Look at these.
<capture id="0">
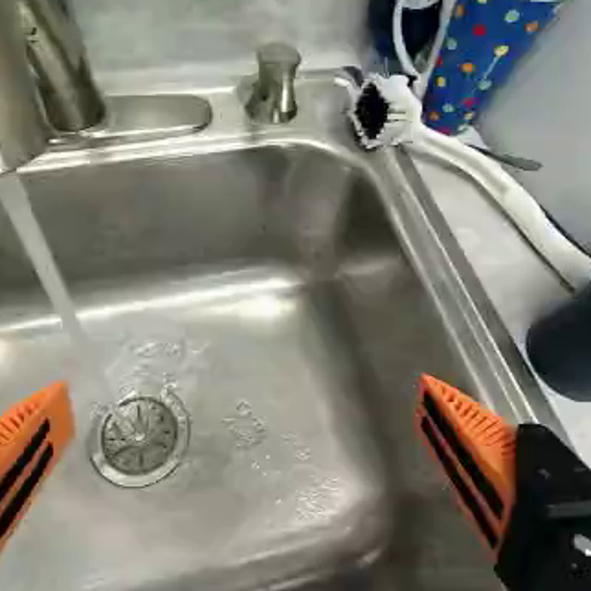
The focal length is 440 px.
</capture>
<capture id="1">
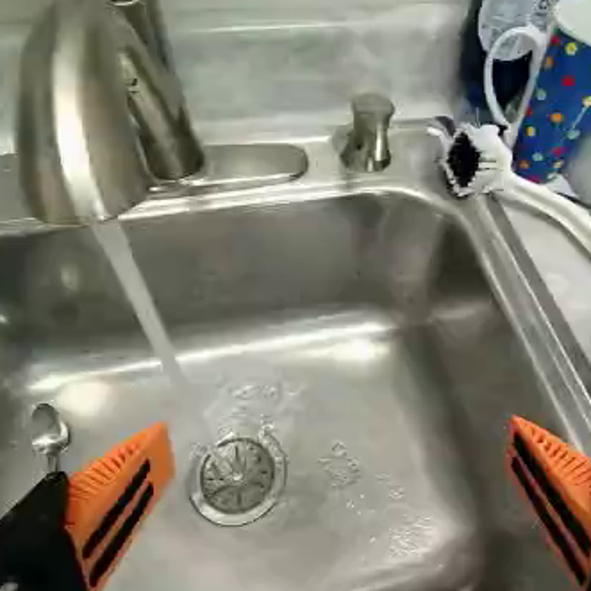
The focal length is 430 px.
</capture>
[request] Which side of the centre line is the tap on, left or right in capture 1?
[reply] left
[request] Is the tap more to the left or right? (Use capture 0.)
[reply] left
